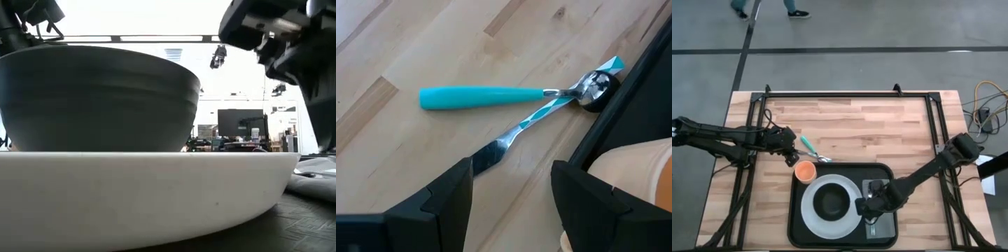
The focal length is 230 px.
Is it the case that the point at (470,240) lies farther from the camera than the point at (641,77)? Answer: no
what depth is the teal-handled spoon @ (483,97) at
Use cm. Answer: Estimated at 20.2cm.
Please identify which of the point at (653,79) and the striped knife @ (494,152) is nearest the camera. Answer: The striped knife @ (494,152), I think.
